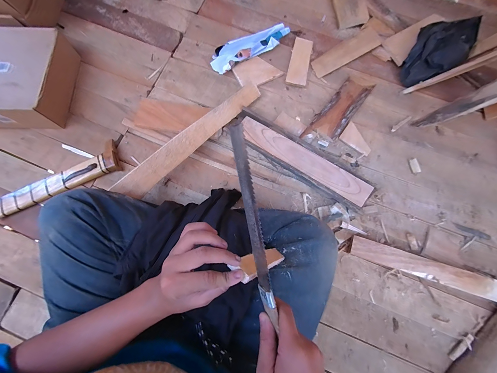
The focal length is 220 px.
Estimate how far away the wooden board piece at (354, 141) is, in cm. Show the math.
Opposite edges: (343, 130), (371, 150)
Real size ≈ 9.9 cm
Size in pixels = √((371 - 343)² + (150 - 130)²) = 34 px
Distance = focal length × real size / size in pixels = 220 × 9.9 / 34 = 64.1 cm
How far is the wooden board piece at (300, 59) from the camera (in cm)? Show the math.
Opposite edges: (305, 39), (295, 85)
Real size ≈ 15.2 cm
Size in pixels = √((305 - 295)² + (85 - 39)²) = 47 px
Distance = focal length × real size / size in pixels = 220 × 15.2 / 47 = 71.1 cm
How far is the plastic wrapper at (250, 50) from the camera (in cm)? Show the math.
Opposite edges: (210, 65), (288, 26)
Real size ≈ 27.3 cm
Size in pixels = √((288 - 210)² + (65 - 26)²) = 87 px
Distance = focal length × real size / size in pixels = 220 × 27.3 / 87 = 69.0 cm
